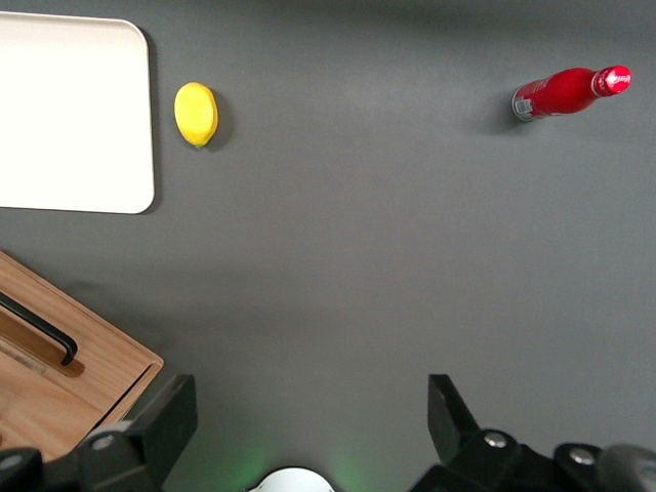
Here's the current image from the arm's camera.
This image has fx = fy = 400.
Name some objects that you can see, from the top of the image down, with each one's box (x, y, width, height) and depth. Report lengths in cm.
- white tray: [0, 12, 154, 201], 57.5 cm
- red bottle: [512, 66, 119, 55], 44.8 cm
- yellow lemon: [174, 82, 45, 67], 53.4 cm
- wooden drawer box: [0, 252, 163, 208], 45.7 cm

